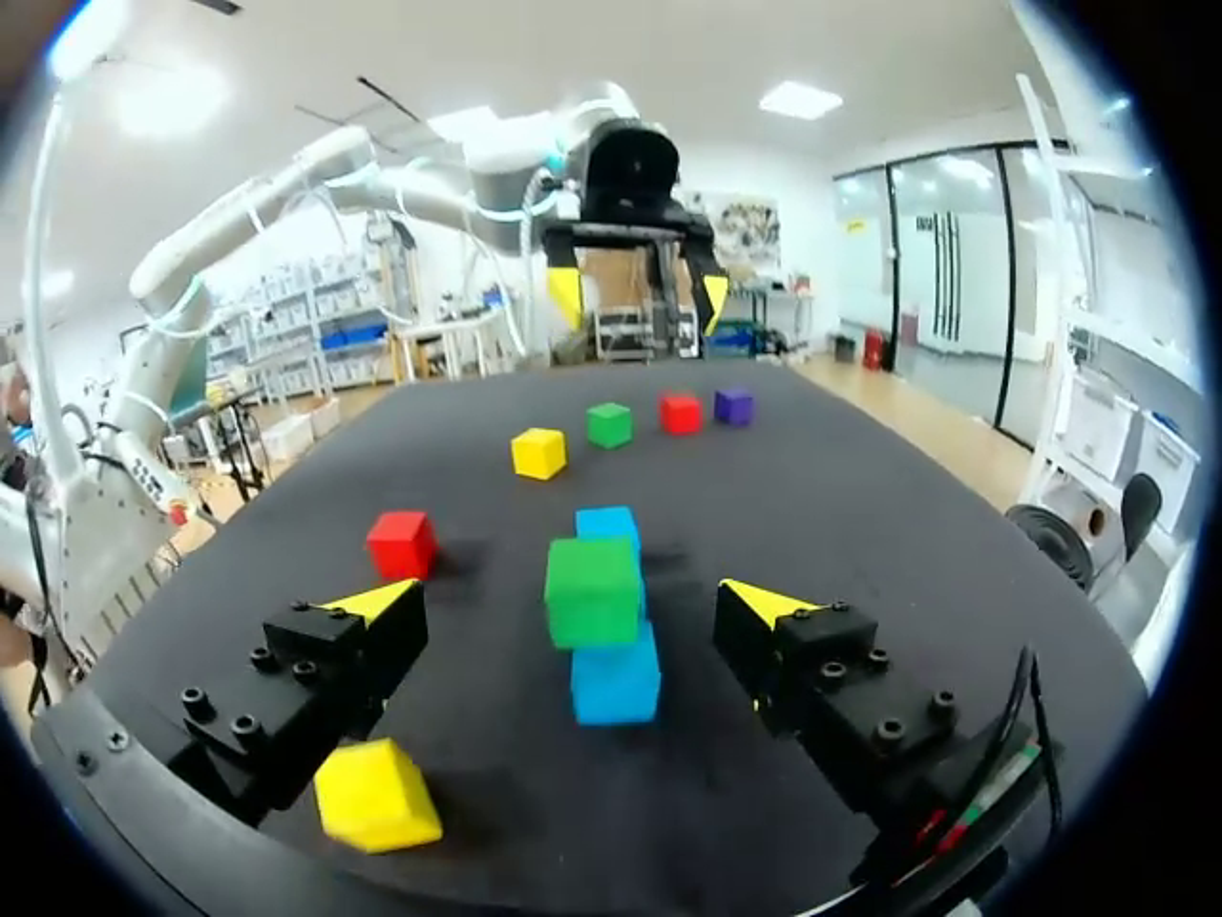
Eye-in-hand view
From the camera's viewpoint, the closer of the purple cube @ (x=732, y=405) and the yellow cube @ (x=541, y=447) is the yellow cube.
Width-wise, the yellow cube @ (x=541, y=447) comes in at 1.6 in.
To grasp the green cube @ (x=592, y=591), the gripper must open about 1.2 in.
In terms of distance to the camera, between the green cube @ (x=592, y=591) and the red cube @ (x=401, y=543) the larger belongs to the red cube.
